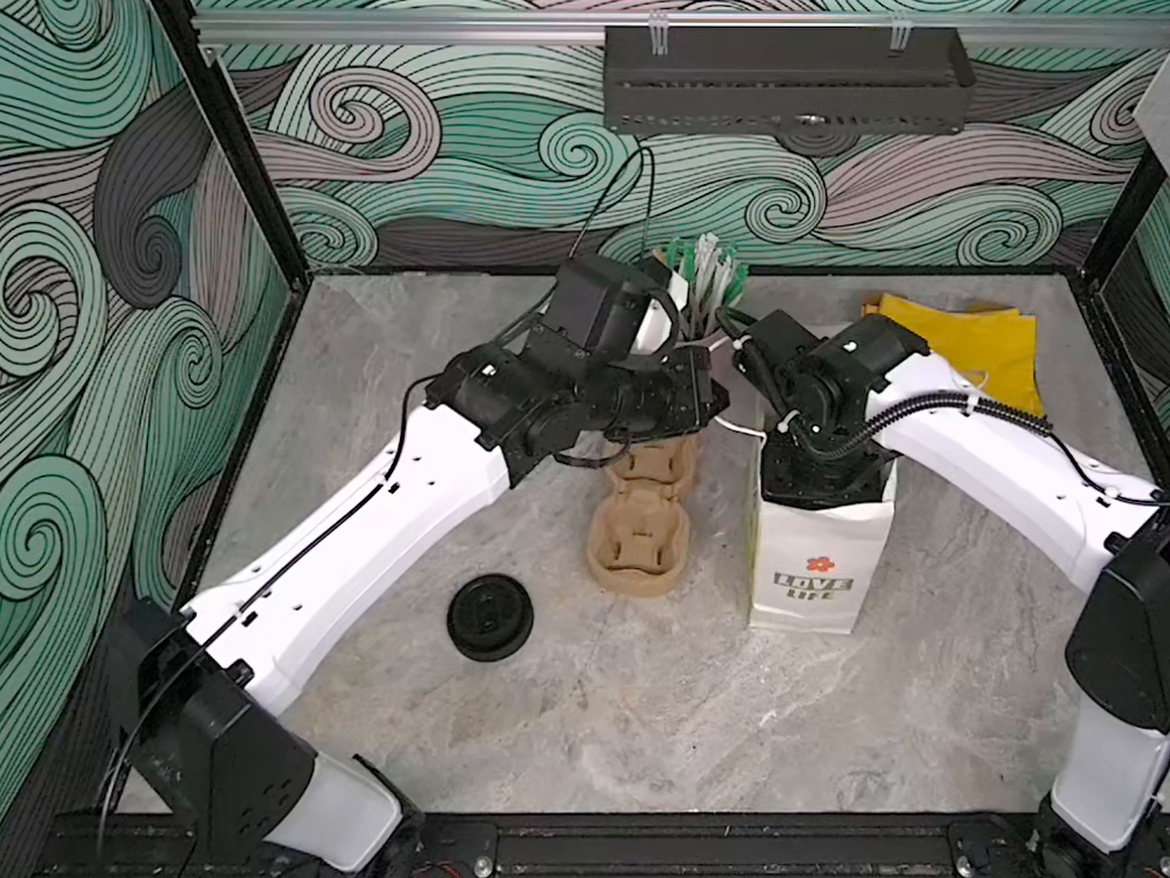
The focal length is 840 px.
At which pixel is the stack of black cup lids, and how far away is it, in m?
(491, 615), 0.875 m
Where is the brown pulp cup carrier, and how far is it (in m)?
(637, 546), 0.928 m
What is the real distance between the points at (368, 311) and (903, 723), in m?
0.857
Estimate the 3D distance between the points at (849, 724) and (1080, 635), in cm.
40.1
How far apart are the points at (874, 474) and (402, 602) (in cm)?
53.6
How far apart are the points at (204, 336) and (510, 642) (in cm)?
54.5
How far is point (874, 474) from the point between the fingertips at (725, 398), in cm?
14.2
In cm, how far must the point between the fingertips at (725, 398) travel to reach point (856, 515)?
14.8
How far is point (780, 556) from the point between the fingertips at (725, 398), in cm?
16.4
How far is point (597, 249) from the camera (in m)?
1.248
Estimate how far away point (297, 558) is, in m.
0.448
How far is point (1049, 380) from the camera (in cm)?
111.1
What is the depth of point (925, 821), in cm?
78.3
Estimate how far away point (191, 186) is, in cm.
101.3
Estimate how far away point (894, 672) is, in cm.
87.5
